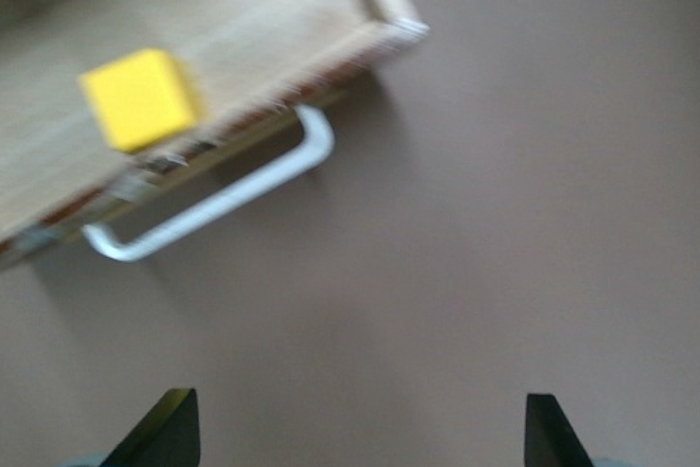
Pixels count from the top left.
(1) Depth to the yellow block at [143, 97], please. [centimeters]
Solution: Approximately 33.3 centimeters.
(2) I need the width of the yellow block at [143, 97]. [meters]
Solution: 0.060 meters or so.
